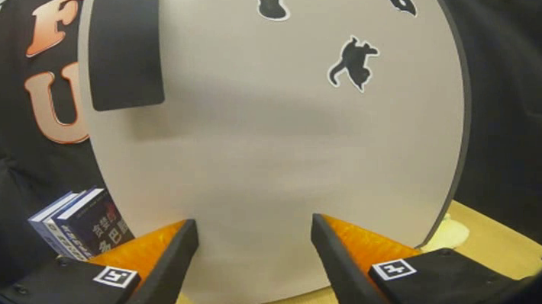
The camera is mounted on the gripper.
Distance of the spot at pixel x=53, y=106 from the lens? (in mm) 482 millimeters
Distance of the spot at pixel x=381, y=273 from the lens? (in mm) 78 millimeters
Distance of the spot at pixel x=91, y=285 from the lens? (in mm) 58 millimeters
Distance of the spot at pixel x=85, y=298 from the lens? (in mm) 50 millimeters
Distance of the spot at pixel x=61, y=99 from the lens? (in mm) 483 millimeters
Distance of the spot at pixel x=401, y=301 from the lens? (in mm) 57 millimeters
